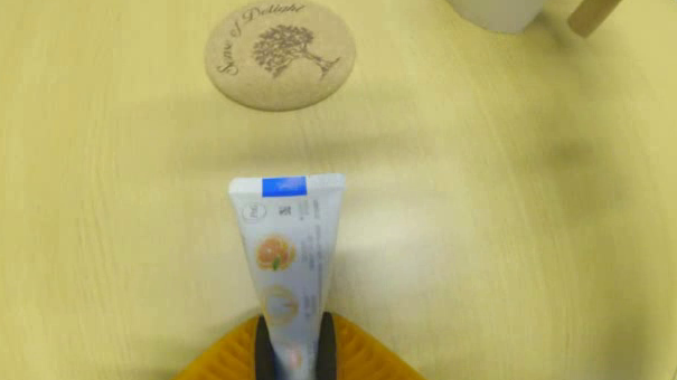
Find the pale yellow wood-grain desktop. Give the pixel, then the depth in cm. (80, 208), 14.9 centimeters
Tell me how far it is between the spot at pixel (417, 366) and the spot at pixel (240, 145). 15.0 centimeters
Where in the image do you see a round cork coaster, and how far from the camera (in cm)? (278, 54), 18.1 centimeters
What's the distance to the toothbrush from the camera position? Toothbrush not visible
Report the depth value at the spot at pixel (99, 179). 15.5 centimeters
